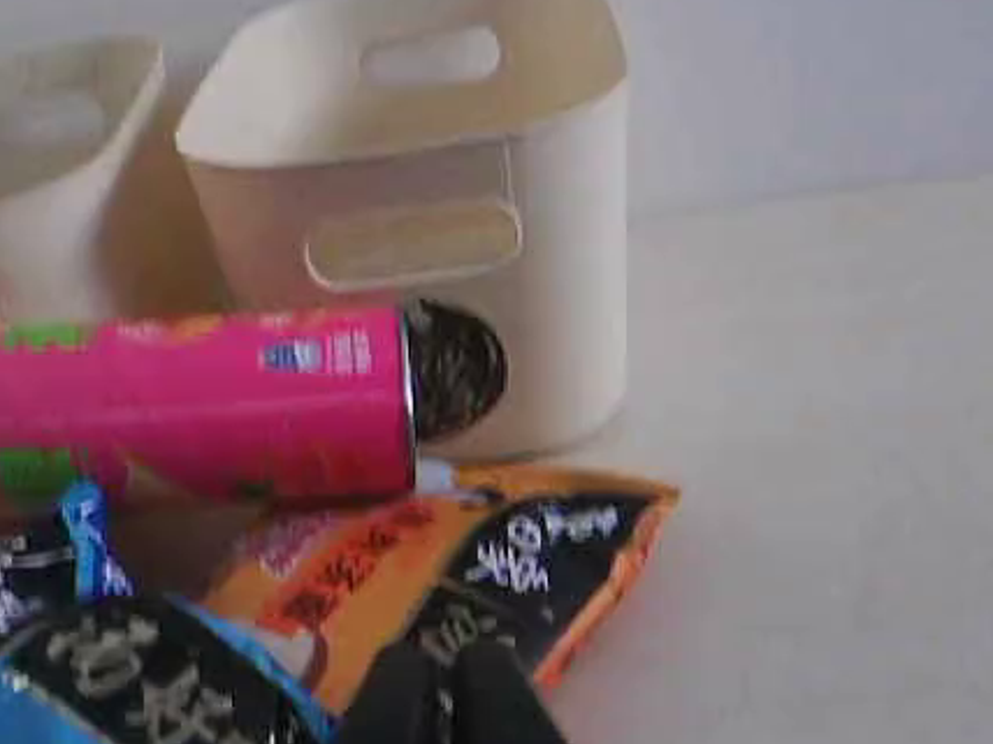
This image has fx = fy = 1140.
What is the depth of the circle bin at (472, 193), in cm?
43.8
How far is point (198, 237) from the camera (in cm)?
57.9
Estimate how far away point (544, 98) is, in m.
0.593
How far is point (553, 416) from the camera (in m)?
0.468
